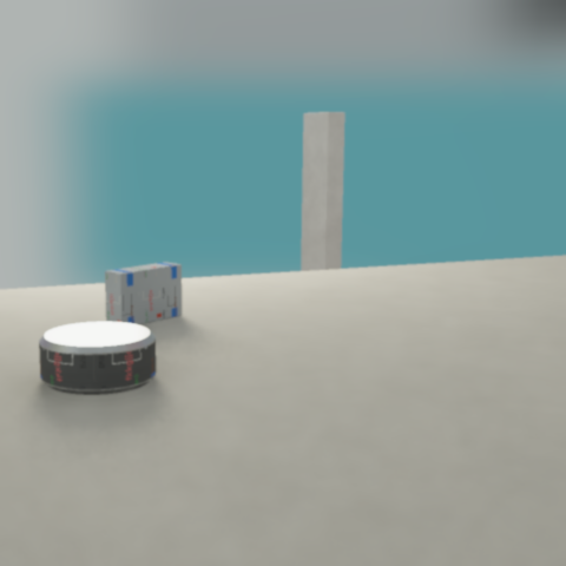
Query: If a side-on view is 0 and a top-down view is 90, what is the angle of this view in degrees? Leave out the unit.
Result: 10
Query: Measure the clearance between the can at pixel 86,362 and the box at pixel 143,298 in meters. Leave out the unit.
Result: 0.124
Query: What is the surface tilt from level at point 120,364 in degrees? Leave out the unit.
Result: 90
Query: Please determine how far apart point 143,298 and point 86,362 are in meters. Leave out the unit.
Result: 0.230
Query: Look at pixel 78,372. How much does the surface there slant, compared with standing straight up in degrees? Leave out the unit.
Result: 0
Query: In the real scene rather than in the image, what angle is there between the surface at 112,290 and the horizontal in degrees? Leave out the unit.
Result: 90
